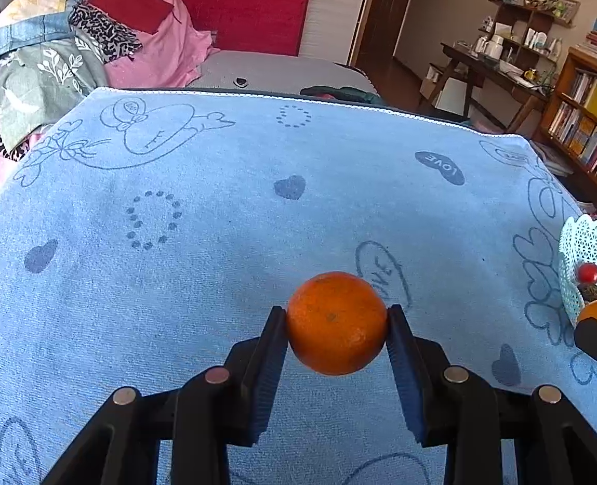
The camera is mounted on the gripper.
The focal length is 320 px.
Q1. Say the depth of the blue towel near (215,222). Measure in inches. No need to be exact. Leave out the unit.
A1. 10

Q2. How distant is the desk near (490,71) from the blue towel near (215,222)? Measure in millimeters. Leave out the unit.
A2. 2105

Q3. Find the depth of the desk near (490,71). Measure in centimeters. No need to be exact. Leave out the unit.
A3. 155

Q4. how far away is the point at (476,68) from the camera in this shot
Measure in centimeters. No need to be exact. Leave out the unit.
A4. 171

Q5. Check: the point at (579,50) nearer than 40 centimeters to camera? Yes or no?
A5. no

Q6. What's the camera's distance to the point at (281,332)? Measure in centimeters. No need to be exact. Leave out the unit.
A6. 11

